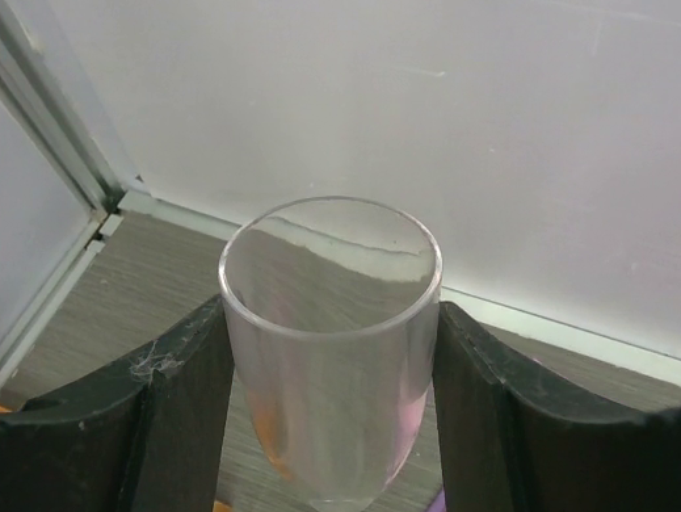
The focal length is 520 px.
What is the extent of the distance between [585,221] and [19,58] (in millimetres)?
384

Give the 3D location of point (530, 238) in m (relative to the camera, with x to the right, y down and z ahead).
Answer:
(0.121, -0.011, 0.327)

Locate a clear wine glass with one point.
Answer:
(327,381)

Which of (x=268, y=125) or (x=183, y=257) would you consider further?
(x=183, y=257)

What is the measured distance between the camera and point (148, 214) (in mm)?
458

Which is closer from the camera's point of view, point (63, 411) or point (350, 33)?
point (63, 411)

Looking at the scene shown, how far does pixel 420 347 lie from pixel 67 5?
310mm

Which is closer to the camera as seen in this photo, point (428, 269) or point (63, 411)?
point (63, 411)

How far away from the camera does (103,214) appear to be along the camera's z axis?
0.475 metres

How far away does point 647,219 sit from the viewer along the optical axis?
27.9cm

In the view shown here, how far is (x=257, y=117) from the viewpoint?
32.6cm

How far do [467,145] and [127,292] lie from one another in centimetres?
28.4

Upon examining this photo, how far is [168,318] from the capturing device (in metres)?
0.395

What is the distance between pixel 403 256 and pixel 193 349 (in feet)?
0.220

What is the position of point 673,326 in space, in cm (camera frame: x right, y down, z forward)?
(22.7, 4.8, 34.8)

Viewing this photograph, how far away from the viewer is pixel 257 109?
320 mm

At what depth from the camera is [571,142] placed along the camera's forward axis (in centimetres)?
25.6

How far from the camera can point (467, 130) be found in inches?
10.78
